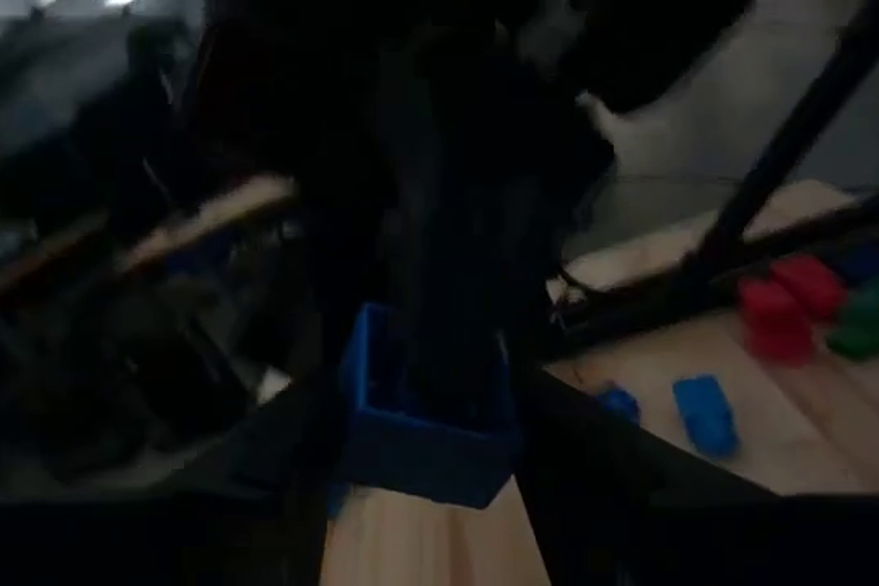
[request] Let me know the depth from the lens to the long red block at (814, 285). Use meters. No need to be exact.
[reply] 0.44m
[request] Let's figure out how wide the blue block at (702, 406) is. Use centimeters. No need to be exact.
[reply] 3cm
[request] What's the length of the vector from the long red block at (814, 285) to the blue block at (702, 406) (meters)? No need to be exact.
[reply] 0.17m
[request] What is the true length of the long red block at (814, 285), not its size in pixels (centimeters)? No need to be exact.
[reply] 7cm
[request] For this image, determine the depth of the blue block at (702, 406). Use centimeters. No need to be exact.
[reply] 39cm
